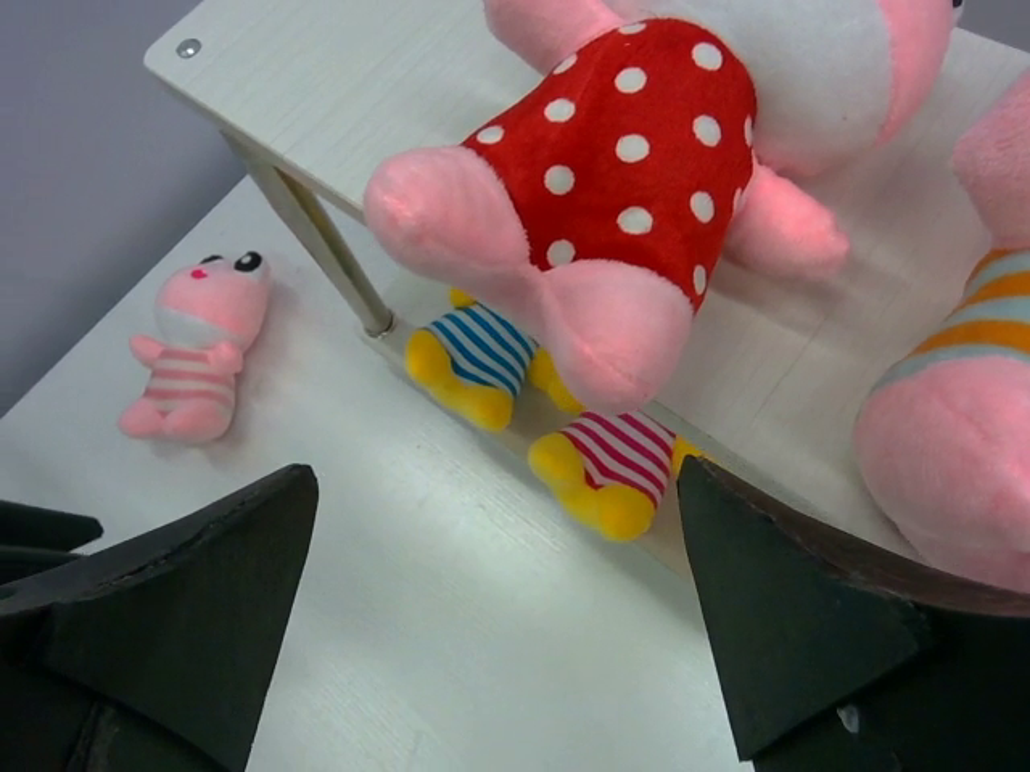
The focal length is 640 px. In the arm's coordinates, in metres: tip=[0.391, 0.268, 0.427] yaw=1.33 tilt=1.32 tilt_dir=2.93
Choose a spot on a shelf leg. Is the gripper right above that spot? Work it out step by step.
Shelf leg: at (298, 208)
Spot straight below the gripper: (574, 629)
Error right in the image: about -0.147 m
Error up in the image: about 0.224 m
Image right, in the arm's axes = (cos(yaw), sin(yaw)) = (cos(1.33), sin(1.33)) = (0.238, 0.971)
Image up, in the arm's axes = (-sin(yaw), cos(yaw)) = (-0.971, 0.238)
Move = error right * image right + error up * image up = -0.147 * (0.238, 0.971) + 0.224 * (-0.971, 0.238) = (-0.252, -0.089) m
Target = tip + move = (0.391, 0.268) + (-0.252, -0.089) = (0.139, 0.179) m
Length of the move = sqrt((-0.252)^2 + (-0.089)^2) = 0.267 m
Lined up (within 0.02 m)? 0.267 >= 0.02, so no
